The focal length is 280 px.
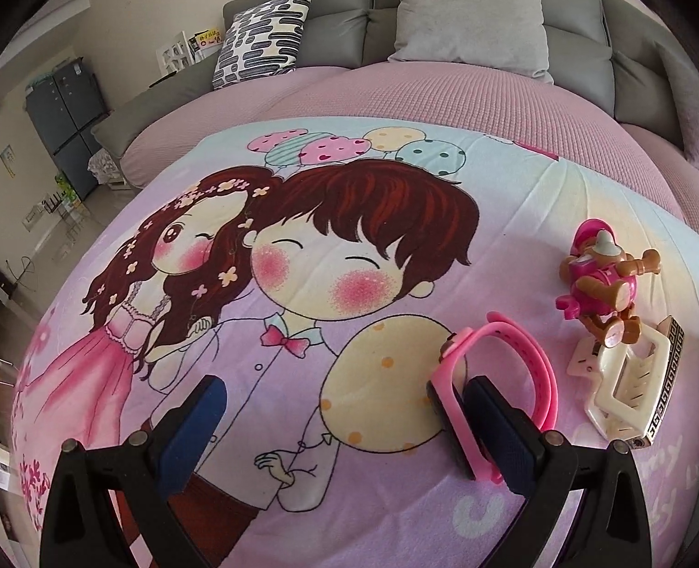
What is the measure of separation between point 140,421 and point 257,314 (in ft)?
0.32

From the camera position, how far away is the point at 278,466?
3.86 inches

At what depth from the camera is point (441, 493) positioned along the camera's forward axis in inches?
3.26

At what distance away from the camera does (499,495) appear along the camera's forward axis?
0.250ft

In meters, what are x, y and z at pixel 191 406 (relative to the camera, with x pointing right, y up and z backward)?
(-0.054, -0.041, -0.079)

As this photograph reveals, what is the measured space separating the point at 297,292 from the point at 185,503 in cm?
12.7

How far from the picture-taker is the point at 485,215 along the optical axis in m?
0.16

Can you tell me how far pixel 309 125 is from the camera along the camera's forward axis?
29.2 centimetres

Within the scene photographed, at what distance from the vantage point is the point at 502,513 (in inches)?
2.80

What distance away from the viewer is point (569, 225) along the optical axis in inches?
5.77

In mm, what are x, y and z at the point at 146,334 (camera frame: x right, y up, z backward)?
(-132, -31, -147)

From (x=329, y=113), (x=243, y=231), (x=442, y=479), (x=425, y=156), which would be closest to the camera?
(x=442, y=479)

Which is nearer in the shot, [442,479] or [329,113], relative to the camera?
[442,479]

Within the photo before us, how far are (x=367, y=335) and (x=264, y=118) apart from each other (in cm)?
44.9

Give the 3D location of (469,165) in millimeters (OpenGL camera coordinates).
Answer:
(96, 96, -197)

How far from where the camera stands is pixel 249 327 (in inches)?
5.61

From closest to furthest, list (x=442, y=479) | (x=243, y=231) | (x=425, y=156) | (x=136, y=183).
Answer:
(x=442, y=479) < (x=243, y=231) < (x=425, y=156) < (x=136, y=183)

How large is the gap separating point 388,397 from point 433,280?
62mm

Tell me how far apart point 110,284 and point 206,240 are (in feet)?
0.37

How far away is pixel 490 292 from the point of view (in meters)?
0.13

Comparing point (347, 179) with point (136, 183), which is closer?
point (347, 179)

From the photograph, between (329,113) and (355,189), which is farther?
(329,113)

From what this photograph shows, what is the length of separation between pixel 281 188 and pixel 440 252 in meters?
0.13
